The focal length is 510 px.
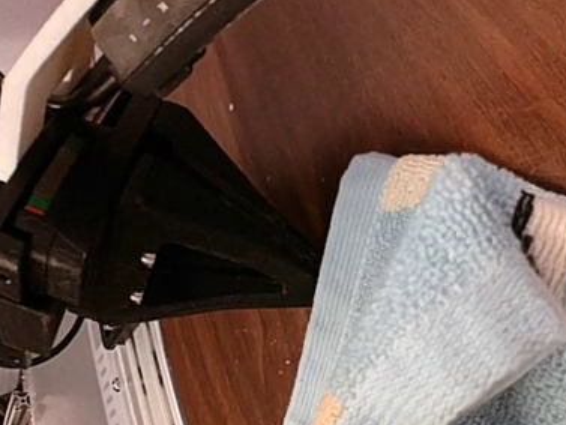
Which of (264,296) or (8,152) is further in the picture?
(264,296)

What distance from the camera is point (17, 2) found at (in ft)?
1.36

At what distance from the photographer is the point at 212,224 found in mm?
146

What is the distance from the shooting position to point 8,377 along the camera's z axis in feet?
2.25

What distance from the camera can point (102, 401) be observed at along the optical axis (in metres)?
0.37

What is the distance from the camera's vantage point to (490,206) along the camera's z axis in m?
0.10

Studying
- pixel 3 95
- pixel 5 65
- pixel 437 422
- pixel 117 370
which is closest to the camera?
pixel 437 422

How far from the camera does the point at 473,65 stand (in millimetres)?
138

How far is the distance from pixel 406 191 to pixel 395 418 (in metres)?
0.07

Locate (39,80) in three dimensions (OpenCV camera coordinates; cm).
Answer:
(-5.9, -3.2, 11.0)

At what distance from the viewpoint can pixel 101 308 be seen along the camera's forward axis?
15.9cm

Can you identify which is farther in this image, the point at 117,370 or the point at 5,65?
the point at 5,65

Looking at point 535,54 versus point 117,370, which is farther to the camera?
point 117,370

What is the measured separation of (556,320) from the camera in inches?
3.20

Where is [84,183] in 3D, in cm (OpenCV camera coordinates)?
(-5.2, -0.8, 12.6)

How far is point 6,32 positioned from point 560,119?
19.61 inches

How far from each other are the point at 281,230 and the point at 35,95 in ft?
0.28

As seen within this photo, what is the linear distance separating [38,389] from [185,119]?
0.60 metres

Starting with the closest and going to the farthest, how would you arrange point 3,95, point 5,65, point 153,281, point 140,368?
point 3,95, point 153,281, point 140,368, point 5,65

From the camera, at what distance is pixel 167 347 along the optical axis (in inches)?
11.20

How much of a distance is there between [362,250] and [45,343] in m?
0.10

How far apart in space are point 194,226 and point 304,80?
0.09 metres

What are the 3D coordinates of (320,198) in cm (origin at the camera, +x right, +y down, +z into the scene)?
(1.4, -0.5, 18.8)
